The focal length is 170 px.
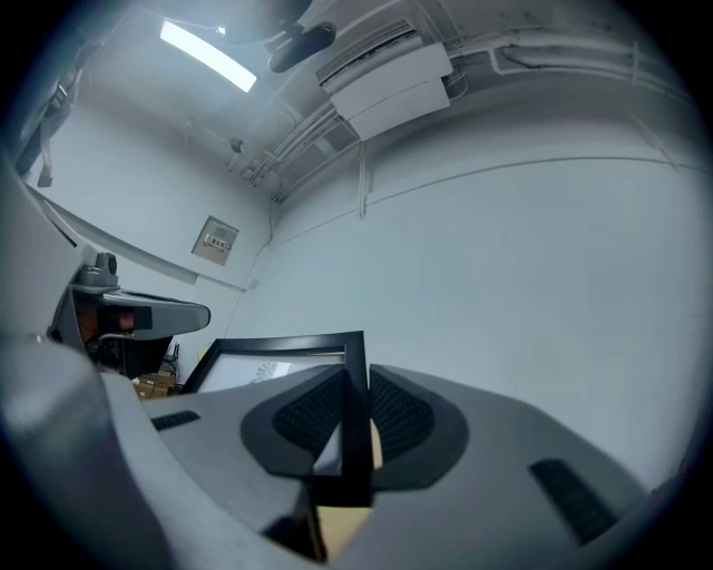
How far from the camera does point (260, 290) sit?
1.62 m

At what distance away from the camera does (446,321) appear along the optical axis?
0.57 metres

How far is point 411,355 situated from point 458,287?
31.4cm

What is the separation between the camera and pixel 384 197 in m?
0.99

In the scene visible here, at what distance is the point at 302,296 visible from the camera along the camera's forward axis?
3.699ft

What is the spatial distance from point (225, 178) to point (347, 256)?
196.4 cm

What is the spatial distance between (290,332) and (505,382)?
3.823 feet

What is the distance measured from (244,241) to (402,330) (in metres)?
1.98

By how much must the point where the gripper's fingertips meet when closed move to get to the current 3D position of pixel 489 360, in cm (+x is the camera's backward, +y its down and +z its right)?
(-33.5, 19.3, 43.2)

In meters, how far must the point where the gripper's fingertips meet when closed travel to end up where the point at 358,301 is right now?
0.73

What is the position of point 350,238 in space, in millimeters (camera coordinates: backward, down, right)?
(-1038, -291, -56)

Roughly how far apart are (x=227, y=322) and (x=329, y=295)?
1.39m

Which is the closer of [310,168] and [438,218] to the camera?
[438,218]

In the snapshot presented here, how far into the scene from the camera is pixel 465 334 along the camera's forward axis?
0.52 metres

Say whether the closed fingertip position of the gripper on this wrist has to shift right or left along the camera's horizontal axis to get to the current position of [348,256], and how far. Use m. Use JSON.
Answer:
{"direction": "left", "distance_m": 0.059}

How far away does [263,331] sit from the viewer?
1313 millimetres

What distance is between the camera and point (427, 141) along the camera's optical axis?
958mm

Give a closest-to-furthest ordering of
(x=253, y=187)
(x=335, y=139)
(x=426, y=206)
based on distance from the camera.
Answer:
(x=426, y=206)
(x=335, y=139)
(x=253, y=187)

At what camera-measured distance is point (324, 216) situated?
132.1 centimetres

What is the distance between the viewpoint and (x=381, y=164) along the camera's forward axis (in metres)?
1.16

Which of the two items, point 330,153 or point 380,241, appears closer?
point 380,241

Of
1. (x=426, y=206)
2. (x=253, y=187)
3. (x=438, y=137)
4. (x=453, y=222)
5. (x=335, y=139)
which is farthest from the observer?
(x=253, y=187)

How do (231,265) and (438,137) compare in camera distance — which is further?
(231,265)

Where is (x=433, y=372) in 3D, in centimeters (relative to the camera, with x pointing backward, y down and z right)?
(-53.3, 31.3, 26.6)

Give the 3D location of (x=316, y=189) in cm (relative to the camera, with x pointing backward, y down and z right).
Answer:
(-164.7, -102.7, -45.6)

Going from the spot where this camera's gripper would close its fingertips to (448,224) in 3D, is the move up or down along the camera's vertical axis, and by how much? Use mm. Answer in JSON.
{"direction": "up", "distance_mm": 327}

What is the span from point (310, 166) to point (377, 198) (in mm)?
1287
